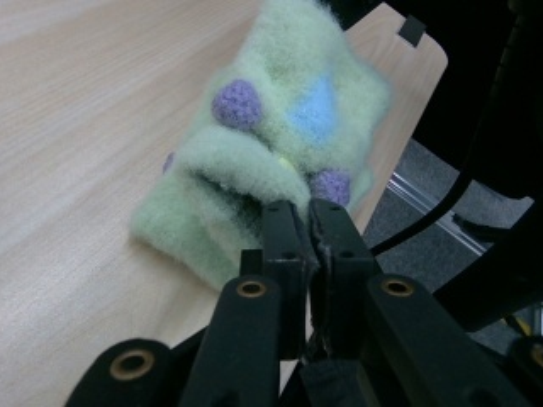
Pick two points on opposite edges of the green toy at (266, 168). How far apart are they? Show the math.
Physical size: about 11.2 cm
Edges: (199, 276), (347, 42)
Apparent size = sqrt((347 - 199)^2 + (276 - 42)^2) = 277 px
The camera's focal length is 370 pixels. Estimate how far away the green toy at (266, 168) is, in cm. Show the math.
Depth = focal length * physical size / apparent size = 370 * 11.2 / 277 = 15.0 cm
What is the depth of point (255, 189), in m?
0.111
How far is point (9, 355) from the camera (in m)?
0.113
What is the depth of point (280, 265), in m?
0.074
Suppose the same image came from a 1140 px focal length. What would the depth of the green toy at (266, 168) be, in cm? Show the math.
Depth = focal length * physical size / apparent size = 1140 * 11.2 / 277 = 46.1 cm
